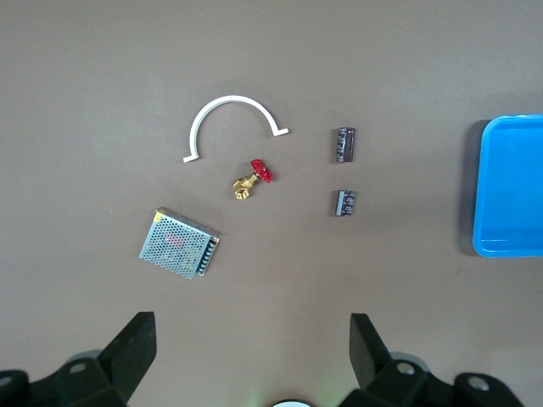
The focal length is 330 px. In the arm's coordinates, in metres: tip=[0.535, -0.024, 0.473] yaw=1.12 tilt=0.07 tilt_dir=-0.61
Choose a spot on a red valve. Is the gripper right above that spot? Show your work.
Red valve: pixel (265, 174)
Where the gripper would land: (271, 200)
Offset right in the picture ~ -0.010 m
Offset up in the picture ~ 0.054 m
Picture right, in the arm's axes = (cos(yaw), sin(yaw)) = (cos(1.12), sin(1.12)) = (0.436, 0.900)
Picture up, in the arm's axes = (-sin(yaw), cos(yaw)) = (-0.900, 0.436)
Move = offset right * picture right + offset up * picture up = -0.010 * (0.436, 0.900) + 0.054 * (-0.900, 0.436) = (-0.053, 0.015) m
New position = tip + move = (0.535, -0.024) + (-0.053, 0.015) = (0.482, -0.009) m
Length of the move = sqrt((-0.053)**2 + 0.015**2) = 0.055 m
Lined up (within 0.02 m)? 0.055 >= 0.02, so no
